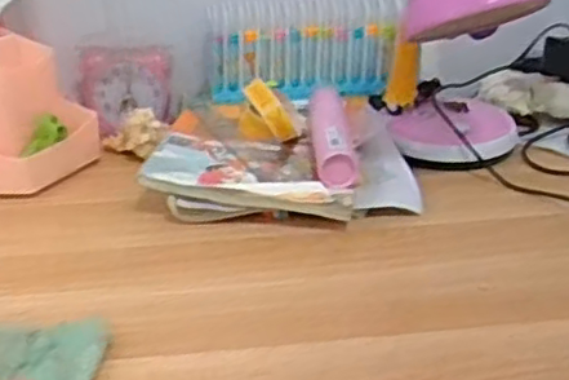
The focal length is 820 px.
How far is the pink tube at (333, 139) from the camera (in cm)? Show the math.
Edges: (322, 87), (340, 191)
True span: about 9.8 cm
Span in the image = sqrt((340 - 322)^2 + (191 - 87)^2) = 106 px
Depth = focal length * true span / span in the image = 820 * 9.8 / 106 = 75.8 cm
